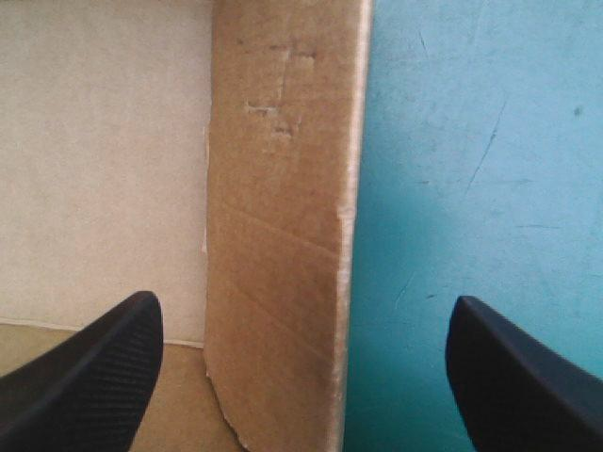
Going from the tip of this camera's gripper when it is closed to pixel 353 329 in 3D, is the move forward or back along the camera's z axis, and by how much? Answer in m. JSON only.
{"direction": "forward", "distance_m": 0.115}

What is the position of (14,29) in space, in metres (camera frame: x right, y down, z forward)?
(-0.148, -0.091, 0.244)

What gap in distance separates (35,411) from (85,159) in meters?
0.200

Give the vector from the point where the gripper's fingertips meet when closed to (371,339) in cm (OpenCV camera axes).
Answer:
(3.5, 3.6, 11.4)

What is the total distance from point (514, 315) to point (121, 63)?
0.760ft

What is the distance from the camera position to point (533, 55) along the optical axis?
21.4 cm

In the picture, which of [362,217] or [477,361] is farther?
[362,217]

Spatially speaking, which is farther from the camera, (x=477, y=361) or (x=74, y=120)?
(x=74, y=120)

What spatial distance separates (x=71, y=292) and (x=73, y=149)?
0.077m

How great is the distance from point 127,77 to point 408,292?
0.586 ft

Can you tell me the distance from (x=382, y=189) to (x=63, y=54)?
0.582 feet

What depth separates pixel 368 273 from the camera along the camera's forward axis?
233 mm

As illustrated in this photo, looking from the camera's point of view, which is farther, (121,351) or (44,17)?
(44,17)

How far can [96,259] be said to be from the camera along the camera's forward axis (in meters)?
0.249

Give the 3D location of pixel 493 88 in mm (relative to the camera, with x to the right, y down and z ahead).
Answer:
(90, -54, 218)

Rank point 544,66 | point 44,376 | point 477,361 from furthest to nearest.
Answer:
point 544,66
point 477,361
point 44,376

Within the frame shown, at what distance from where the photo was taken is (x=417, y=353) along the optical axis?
0.234 m

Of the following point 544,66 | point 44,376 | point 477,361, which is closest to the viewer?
point 44,376

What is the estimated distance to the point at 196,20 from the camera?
0.231 m

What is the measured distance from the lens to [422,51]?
22.1 cm

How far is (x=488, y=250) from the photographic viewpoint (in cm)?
22.4

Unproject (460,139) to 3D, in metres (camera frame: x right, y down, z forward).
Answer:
(0.076, -0.031, 0.222)

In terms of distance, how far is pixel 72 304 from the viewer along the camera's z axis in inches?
9.97

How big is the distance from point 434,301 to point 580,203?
81 millimetres

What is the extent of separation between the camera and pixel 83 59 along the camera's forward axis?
0.791 ft

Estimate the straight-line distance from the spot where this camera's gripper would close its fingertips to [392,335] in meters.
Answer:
0.126

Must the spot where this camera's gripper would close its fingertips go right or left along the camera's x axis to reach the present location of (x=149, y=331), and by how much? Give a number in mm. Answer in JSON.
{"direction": "left", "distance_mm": 37}
